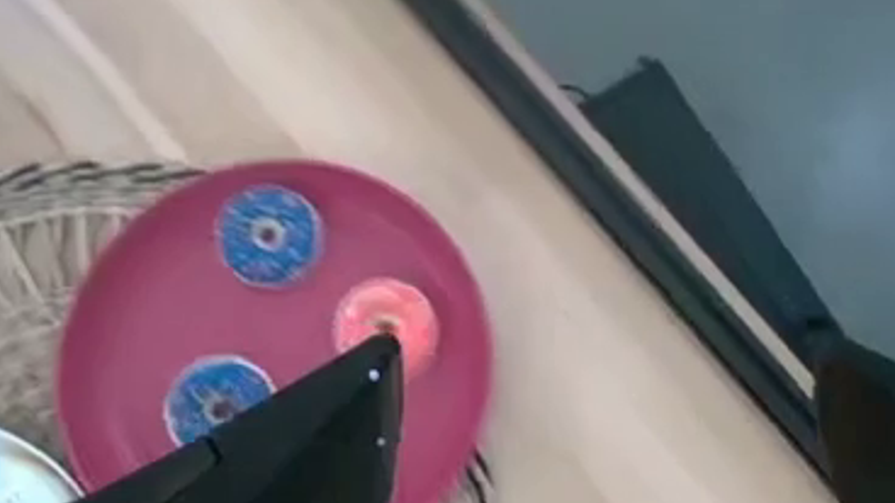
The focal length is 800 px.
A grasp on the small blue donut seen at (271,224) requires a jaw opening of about 2.0 inches.
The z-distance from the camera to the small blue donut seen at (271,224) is 15.3 inches.
